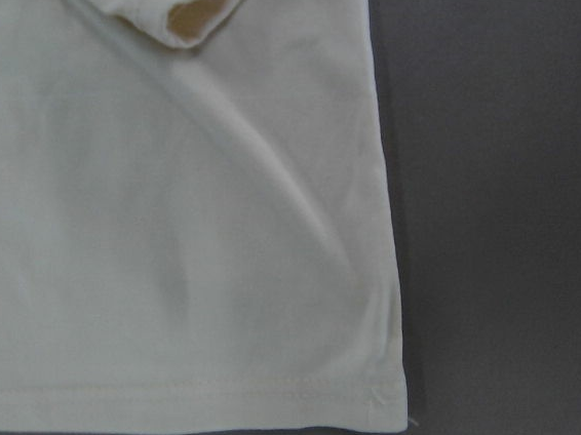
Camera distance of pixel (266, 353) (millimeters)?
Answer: 191 millimeters.
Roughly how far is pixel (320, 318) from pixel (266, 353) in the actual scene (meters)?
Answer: 0.026 meters.
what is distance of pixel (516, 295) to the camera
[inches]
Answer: 7.1 inches.
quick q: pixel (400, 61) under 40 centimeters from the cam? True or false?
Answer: True.
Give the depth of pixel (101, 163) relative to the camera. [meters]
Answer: 0.195 meters.
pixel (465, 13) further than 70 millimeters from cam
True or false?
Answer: True.
